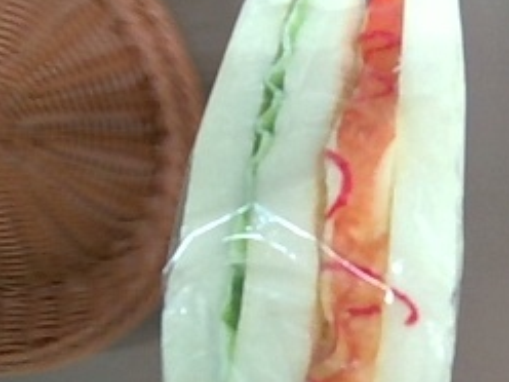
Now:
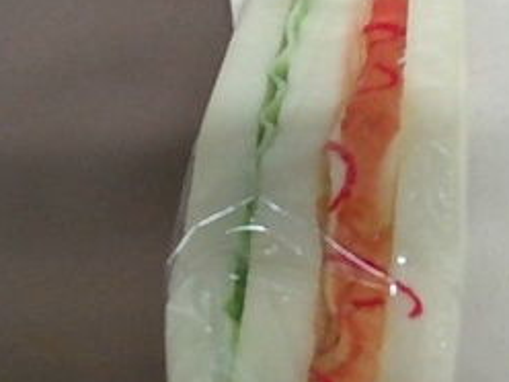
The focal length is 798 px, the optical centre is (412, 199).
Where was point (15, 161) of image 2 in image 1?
hidden
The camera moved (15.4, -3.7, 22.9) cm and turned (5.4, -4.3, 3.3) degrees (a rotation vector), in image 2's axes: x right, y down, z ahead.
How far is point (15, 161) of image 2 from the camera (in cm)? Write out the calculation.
Same point in image 1: hidden, so can't triangulate
Depth: about 25.1 cm
